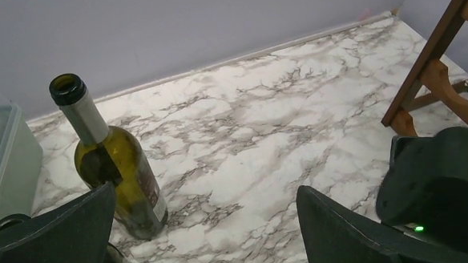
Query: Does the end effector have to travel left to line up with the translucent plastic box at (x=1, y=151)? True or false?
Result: true
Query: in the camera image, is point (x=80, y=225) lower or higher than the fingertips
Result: lower
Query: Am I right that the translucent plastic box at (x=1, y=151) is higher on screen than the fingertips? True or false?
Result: true
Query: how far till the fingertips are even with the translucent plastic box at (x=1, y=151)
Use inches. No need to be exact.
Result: 8 inches
